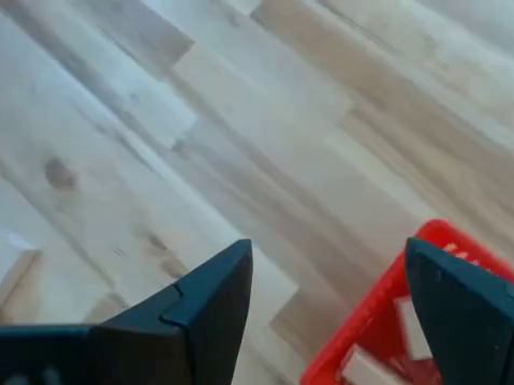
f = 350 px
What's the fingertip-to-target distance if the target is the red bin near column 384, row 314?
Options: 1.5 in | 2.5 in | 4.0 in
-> 4.0 in
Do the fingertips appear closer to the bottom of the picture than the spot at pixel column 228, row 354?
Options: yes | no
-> no
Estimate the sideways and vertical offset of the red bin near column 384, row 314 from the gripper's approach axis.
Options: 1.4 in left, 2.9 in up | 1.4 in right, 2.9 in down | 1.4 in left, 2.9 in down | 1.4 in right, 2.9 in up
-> 1.4 in right, 2.9 in down
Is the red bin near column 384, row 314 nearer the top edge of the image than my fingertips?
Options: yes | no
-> no
